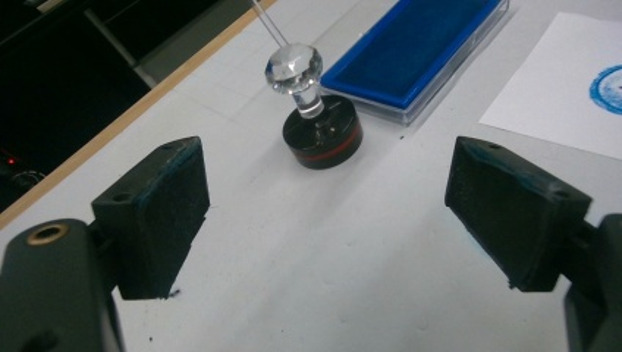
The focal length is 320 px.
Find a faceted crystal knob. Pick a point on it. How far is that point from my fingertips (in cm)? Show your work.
Where the fingertips would meet: at (325, 162), depth ≈ 10.8 cm
Faceted crystal knob: at (294, 63), depth ≈ 18.2 cm
Ahead = object depth - fingertip depth = 18.2 - 10.8 = 7.4 cm
Right of the fingertips ≈ -1.5 cm
Down from the fingertips ≈ -6.0 cm
Straight-line distance = sqrt(ahead^2 + right^2 + down^2) = sqrt(7.4^2 + (-1.5)^2 + (-6.0)^2) = 9.6 cm
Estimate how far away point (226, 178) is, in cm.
25.2
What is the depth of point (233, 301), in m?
0.182
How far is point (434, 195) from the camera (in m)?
0.176
